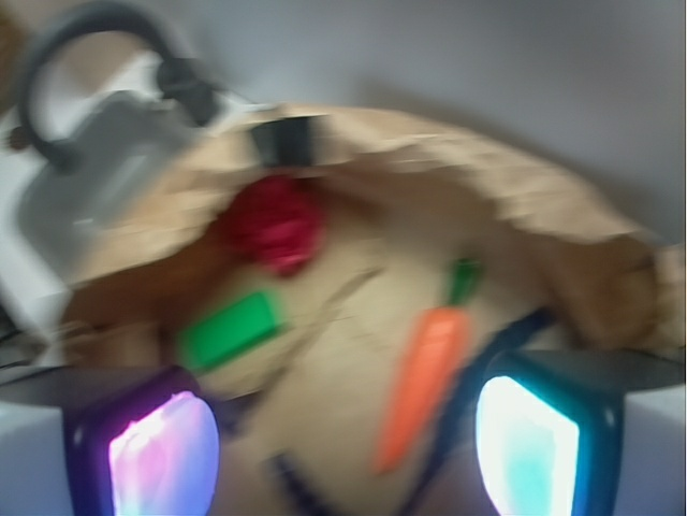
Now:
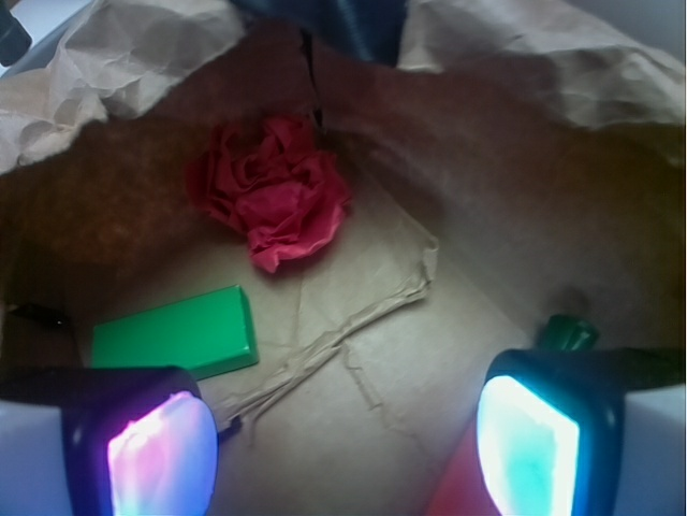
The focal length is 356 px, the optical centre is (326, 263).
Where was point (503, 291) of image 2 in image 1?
[430, 252]
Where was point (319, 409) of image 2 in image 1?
[332, 346]
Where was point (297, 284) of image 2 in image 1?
[303, 276]
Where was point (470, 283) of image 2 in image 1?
[409, 251]
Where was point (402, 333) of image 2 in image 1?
[372, 291]
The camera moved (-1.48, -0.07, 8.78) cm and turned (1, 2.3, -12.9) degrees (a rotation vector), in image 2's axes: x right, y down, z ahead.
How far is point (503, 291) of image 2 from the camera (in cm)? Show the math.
Match in image 1: (430, 252)
Lens distortion: small
With the camera's turn undone = (430, 252) rotated by (-1, -2.3, 12.9) degrees = (414, 280)
Disparity in x = 414 - 503 = -89 px
Pixels from centre = 414 - 326 = 88 px
Depth = (focal length · move right - pixels from centre · move ahead) / disparity = (356 · (-1.48) - 88 · 8.78) / (-89) = (-526.88 - 772.64) / (-89) = -1299.52 / (-89) = 14.6 cm
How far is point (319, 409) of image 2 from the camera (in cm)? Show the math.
Match in image 1: (332, 346)
Lens distortion: small
With the camera's turn undone = (332, 346) rotated by (-1, -2.3, 12.9) degrees = (298, 350)
Disparity in y = 350 - 409 = -59 px
Pixels from centre = 350 - 263 = 87 px
Depth = (focal length · move down - pixels from centre · move ahead) / disparity = (356 · (-0.07) - 87 · 8.78) / (-59) = (-24.92 - 763.86) / (-59) = -788.78 / (-59) = 13.4 cm
